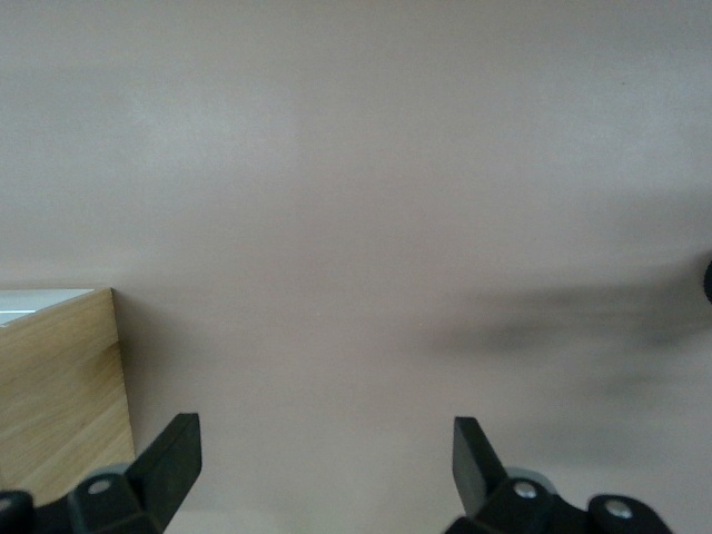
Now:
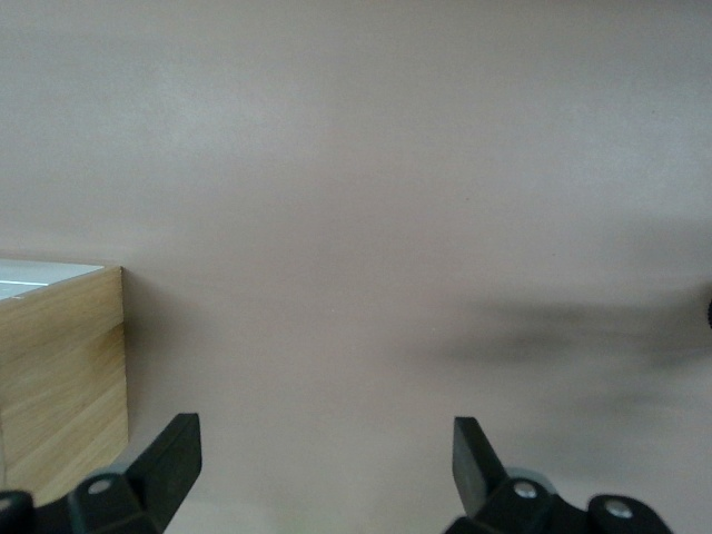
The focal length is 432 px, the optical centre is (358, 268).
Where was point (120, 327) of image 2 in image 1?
[115, 347]
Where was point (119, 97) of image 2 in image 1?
[93, 124]
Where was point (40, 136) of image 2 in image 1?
[24, 169]
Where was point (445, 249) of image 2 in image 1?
[424, 243]
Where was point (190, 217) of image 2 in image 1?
[172, 234]
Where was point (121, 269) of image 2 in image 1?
[111, 290]
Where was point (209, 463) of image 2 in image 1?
[213, 471]
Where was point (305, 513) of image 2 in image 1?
[312, 517]
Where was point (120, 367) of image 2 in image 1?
[119, 385]
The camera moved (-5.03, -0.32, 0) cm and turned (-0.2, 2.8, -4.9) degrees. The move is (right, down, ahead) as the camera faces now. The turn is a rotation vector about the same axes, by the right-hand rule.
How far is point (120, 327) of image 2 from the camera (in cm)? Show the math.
Match in image 1: (115, 347)
Lens distortion: small
With the camera's turn undone = (115, 347) rotated by (0.2, -2.8, 4.9) degrees = (81, 325)
Parallax in x = 81 - 120 = -39 px
Pixels from centre = 81 - 358 = -277 px
Depth = (focal length * move right - pixels from centre * move ahead) / parallax = (432 * (-5.03) - (-277) * 0) / (-39) = (-2172.96 - 0) / (-39) = -2172.96 / (-39) = 55.7 cm
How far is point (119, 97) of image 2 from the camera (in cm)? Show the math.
Match in image 1: (93, 124)
Lens distortion: small
With the camera's turn undone = (93, 124) rotated by (0.2, -2.8, 4.9) degrees = (77, 94)
Parallax in x = 77 - 119 = -42 px
Pixels from centre = 77 - 358 = -281 px
Depth = (focal length * move right - pixels from centre * move ahead) / parallax = (432 * (-5.03) - (-281) * 0) / (-42) = (-2172.96 - 0) / (-42) = -2172.96 / (-42) = 51.7 cm
